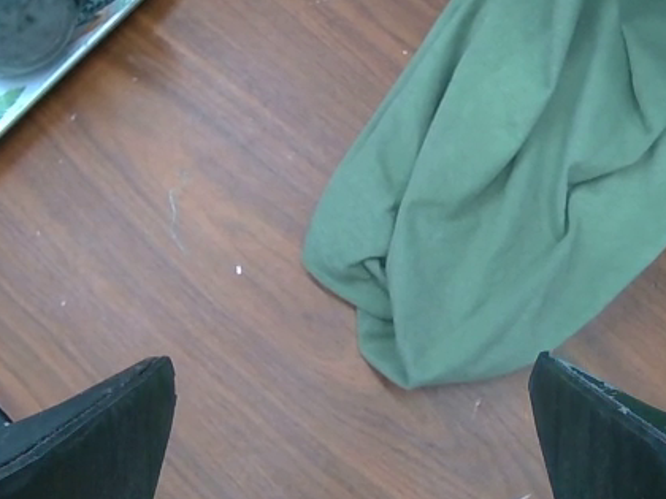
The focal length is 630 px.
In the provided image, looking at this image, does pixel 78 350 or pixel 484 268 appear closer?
pixel 484 268

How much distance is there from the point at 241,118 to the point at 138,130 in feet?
0.220

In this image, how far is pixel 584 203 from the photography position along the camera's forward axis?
0.334 metres

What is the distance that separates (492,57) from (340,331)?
0.593 ft

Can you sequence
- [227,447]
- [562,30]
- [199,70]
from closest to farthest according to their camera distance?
[562,30]
[227,447]
[199,70]

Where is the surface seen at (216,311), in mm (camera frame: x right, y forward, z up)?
(-71, 382, -38)

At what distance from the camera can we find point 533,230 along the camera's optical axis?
33.5cm

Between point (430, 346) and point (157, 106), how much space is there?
0.236 meters

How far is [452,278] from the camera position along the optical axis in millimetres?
333

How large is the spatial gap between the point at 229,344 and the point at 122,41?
21.5 centimetres

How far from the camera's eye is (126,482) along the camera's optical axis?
0.388 ft

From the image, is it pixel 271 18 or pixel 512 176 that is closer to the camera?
pixel 512 176

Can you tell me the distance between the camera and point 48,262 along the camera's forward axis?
39.7 cm

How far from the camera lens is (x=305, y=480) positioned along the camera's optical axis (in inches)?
14.01

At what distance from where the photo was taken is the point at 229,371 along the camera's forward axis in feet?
1.225

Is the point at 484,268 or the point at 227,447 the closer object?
the point at 484,268

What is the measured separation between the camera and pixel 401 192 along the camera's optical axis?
1.158 ft

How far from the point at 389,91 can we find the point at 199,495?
272mm

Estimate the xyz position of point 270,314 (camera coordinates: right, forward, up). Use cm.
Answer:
(-3.8, 37.9, -4.0)

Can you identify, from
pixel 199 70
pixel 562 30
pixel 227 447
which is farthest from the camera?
pixel 199 70

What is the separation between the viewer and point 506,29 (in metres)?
0.356

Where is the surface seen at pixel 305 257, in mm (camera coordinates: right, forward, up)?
(-16, 373, -5)

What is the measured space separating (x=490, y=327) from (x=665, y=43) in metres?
0.172
